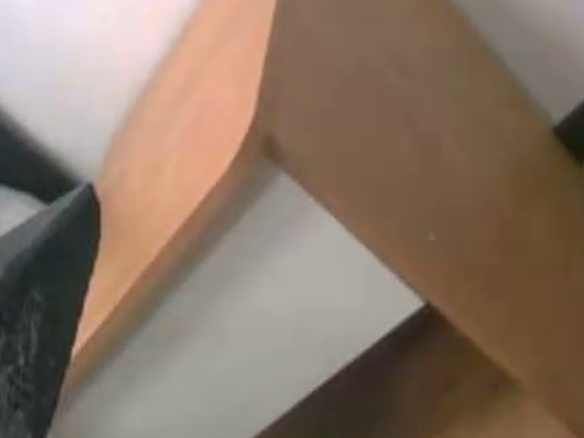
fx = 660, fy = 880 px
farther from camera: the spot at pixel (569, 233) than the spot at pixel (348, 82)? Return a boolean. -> True
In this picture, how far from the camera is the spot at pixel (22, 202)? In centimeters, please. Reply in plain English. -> The estimated depth of the spot at pixel (22, 202) from the camera is 83 cm.
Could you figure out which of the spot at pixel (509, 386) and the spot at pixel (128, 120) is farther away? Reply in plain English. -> Ranking the spot at pixel (509, 386) and the spot at pixel (128, 120) by depth, the farther comes out as the spot at pixel (128, 120).
